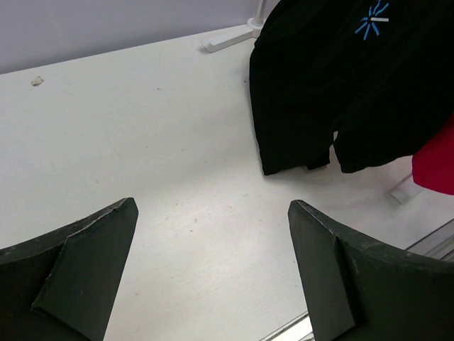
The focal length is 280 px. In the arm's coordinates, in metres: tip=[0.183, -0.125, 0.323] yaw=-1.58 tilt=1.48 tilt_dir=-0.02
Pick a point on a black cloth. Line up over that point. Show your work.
Black cloth: pixel (390, 99)
Going straight down, the gripper lands at: (194, 303)
Error right in the picture: about 0.252 m
Error up in the picture: about 0.229 m
Picture right, in the arm's axes = (cos(yaw), sin(yaw)) = (cos(-1.58), sin(-1.58)) = (-0.009, -1.000)
Picture up, in the arm's axes = (-sin(yaw), cos(yaw)) = (1.000, -0.009)
Move = error right * picture right + error up * picture up = 0.252 * (-0.009, -1.000) + 0.229 * (1.000, -0.009) = (0.227, -0.254) m
New position = tip + move = (0.183, -0.125) + (0.227, -0.254) = (0.410, -0.379) m
Length of the move = sqrt(0.227^2 + (-0.254)^2) = 0.341 m
Lined up already (within 0.02 m)? 0.341 >= 0.02, so no
